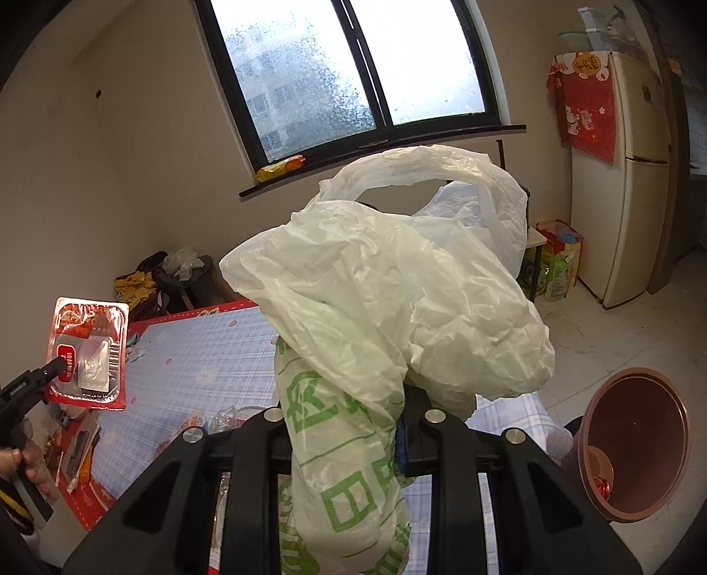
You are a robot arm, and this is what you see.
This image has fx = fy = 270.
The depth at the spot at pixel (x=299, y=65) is 100.4 centimetres.
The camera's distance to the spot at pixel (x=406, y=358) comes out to 9.0 centimetres.
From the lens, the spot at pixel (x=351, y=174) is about 10.5 centimetres away.
